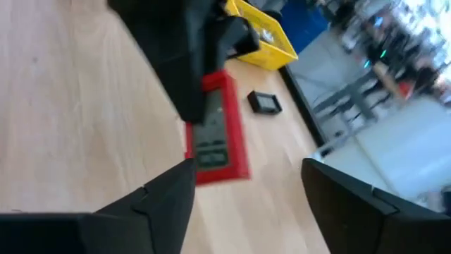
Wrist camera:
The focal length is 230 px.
Prompt: Along the approach vector, what's the offset from the TCP to the red timer?
Response: 1.6 cm.

Prompt: need to line the fingers up with the red timer, which way, left or right?
Response: Left.

Prompt: Up-down offset from the TCP line to the red timer, per the wrist camera?
Response: Up: 0.7 cm.

